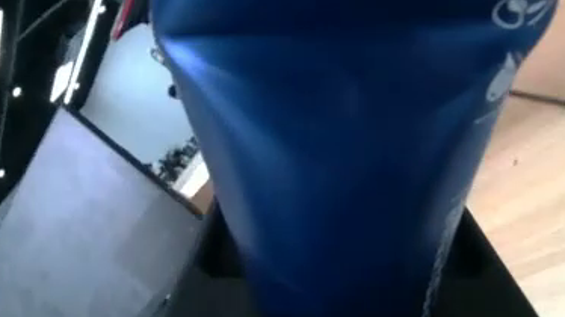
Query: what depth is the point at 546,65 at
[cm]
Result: 43.4 centimetres.
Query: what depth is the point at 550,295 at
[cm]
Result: 29.2 centimetres.
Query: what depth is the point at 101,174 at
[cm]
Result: 68.1 centimetres.
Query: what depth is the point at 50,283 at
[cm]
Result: 80.0 centimetres.
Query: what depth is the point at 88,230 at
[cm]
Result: 72.7 centimetres.
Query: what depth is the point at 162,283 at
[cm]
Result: 75.9 centimetres.
